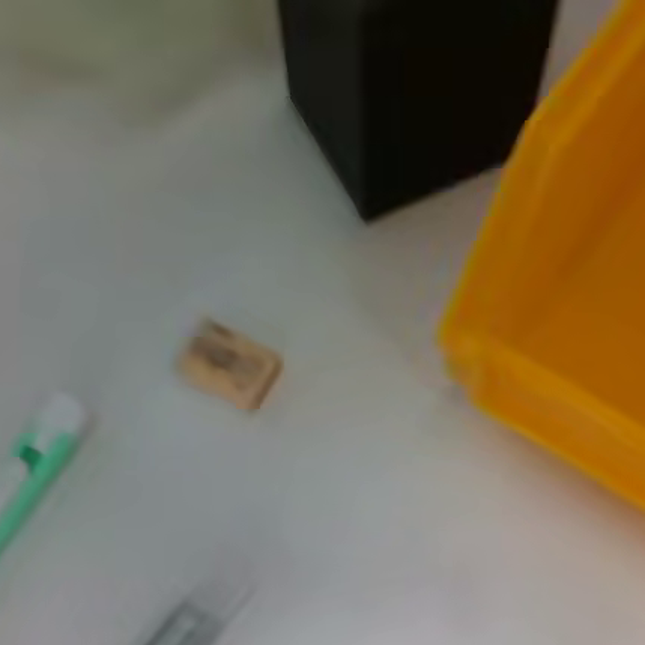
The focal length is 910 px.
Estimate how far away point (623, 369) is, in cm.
32.1
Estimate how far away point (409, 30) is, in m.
0.277
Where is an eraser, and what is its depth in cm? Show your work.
Location: (229, 363)
Edges: (215, 394), (244, 334)
Size in the image = sqrt((244 - 215)**2 + (394 - 334)**2) = 67 px
True size ~ 2.4 cm
Depth = focal length * true size / size in the image = 910 * 2.4 / 67 = 32.6 cm
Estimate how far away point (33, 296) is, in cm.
35.1
